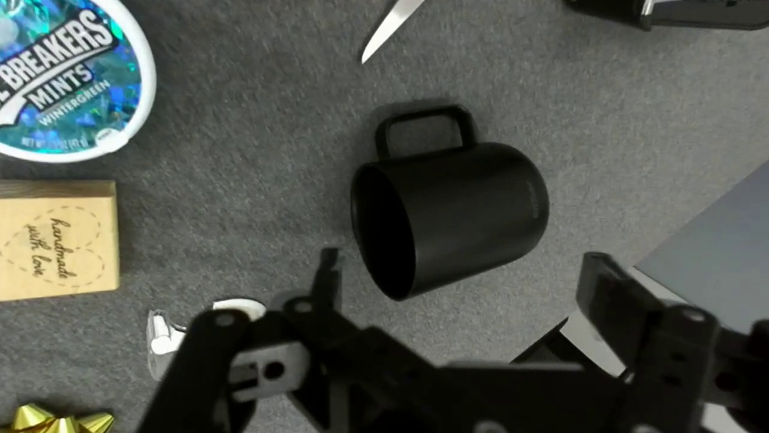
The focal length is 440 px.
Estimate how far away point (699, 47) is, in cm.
38.2
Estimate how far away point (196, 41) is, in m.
0.208
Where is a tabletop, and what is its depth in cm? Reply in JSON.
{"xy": [252, 150], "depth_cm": 24.8}
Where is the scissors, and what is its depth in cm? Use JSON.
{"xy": [391, 31], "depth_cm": 24.8}
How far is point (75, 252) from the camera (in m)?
0.207
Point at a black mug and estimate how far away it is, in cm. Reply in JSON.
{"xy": [471, 208], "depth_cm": 23.8}
